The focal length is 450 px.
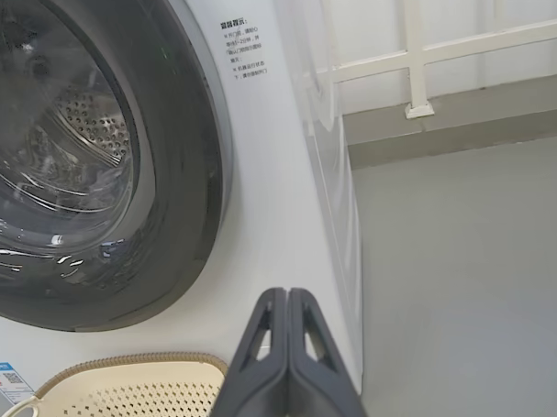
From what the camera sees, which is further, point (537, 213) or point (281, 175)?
point (537, 213)

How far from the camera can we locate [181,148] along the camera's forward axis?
0.372 meters

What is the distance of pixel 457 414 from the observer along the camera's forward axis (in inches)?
20.80

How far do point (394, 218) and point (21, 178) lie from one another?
2.288 feet

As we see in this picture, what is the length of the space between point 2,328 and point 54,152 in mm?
288

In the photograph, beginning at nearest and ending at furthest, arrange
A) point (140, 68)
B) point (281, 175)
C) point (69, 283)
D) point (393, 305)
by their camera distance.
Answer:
point (140, 68) < point (281, 175) < point (69, 283) < point (393, 305)

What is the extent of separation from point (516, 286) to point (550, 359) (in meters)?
0.149

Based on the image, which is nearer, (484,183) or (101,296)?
(101,296)

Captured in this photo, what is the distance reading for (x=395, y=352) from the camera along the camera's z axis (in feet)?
2.076

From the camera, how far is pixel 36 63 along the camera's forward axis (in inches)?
16.86

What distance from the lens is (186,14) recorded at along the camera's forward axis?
1.150 feet

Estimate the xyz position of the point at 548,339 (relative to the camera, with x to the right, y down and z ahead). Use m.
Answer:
(0.361, 0.176, 0.591)

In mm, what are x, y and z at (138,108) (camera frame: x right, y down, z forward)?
(-114, -81, 368)

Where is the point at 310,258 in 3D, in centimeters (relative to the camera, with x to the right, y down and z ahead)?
(3.4, 5.3, 46.4)

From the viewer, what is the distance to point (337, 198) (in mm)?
526

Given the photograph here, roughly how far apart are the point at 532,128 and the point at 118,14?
42.12 inches

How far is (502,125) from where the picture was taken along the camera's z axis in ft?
3.636

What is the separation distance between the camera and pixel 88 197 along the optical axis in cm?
48.6

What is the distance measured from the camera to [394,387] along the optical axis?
1.917 ft

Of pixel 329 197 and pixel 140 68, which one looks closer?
pixel 140 68

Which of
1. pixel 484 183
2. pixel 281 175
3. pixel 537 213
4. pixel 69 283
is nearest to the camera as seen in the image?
pixel 281 175

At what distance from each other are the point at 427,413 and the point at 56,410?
18.70 inches

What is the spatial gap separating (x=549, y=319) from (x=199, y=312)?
481mm
